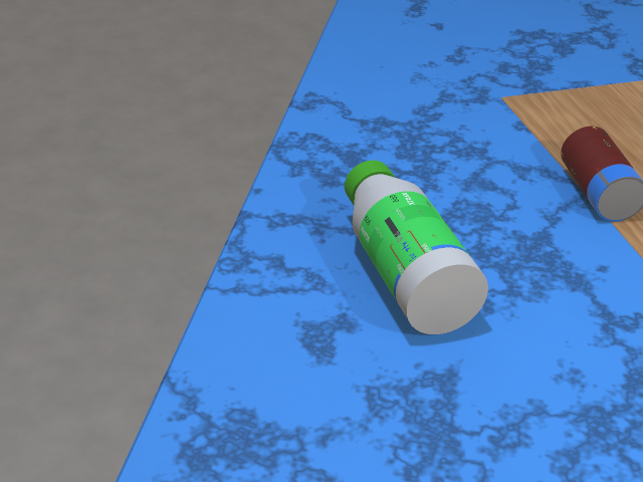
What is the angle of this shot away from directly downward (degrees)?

Approx. 54 degrees.

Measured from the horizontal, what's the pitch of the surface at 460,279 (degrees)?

Approx. 90 degrees.

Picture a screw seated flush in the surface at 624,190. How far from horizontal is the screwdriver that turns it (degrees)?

Approx. 0 degrees.

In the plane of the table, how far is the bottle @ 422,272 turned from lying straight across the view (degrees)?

Approx. 71 degrees.

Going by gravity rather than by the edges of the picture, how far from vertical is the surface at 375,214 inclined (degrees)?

Approx. 42 degrees.

